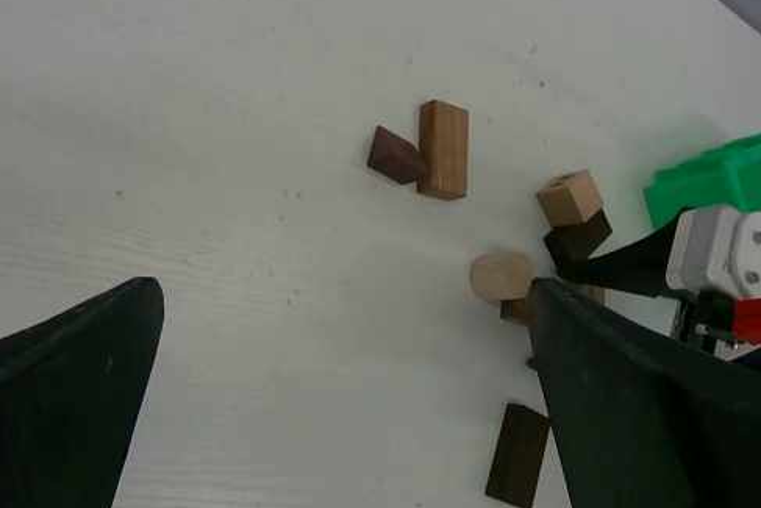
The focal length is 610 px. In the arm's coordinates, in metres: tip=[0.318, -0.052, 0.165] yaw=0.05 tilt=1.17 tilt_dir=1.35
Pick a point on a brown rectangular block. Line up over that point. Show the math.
Brown rectangular block: pixel (444, 127)
Going straight down, the gripper lands at: (159, 345)
Gap right in the image: about 0.159 m
Gap up in the image: about 0.139 m
Image right, in the arm's axes = (cos(yaw), sin(yaw)) = (cos(0.05), sin(0.05)) = (0.999, 0.050)
Image up, in the arm's axes = (-sin(yaw), cos(yaw)) = (-0.050, 0.999)
Move = gap right * image right + gap up * image up = 0.159 * (0.999, 0.050) + 0.139 * (-0.050, 0.999) = (0.152, 0.147) m
Target = tip + move = (0.318, -0.052) + (0.152, 0.147) = (0.470, 0.095) m
Length of the move = sqrt(0.152^2 + 0.147^2) = 0.211 m
Lined up already (within 0.02 m)? 0.211 >= 0.02, so no
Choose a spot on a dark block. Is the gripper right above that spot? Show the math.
Dark block: pixel (396, 158)
Going straight down, the gripper lands at: (159, 345)
Gap right in the image: about 0.120 m
Gap up in the image: about 0.109 m
Image right, in the arm's axes = (cos(yaw), sin(yaw)) = (cos(0.05), sin(0.05)) = (0.999, 0.050)
Image up, in the arm's axes = (-sin(yaw), cos(yaw)) = (-0.050, 0.999)
Move = gap right * image right + gap up * image up = 0.120 * (0.999, 0.050) + 0.109 * (-0.050, 0.999) = (0.114, 0.115) m
Target = tip + move = (0.318, -0.052) + (0.114, 0.115) = (0.432, 0.063) m
Length of the move = sqrt(0.114^2 + 0.115^2) = 0.162 m
Lined up (within 0.02 m)? 0.162 >= 0.02, so no
